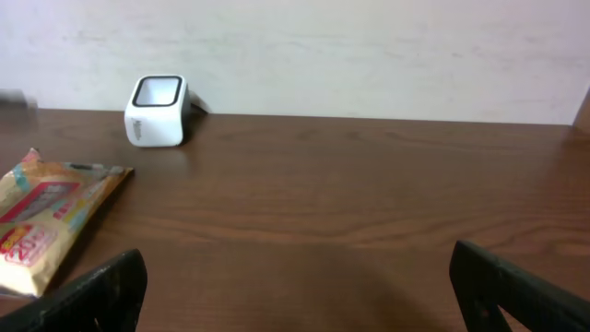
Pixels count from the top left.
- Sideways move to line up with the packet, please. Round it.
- left: 0.28 m
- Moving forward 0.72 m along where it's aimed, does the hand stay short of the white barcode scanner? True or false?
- false
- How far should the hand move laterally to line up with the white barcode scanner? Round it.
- left: 0.21 m
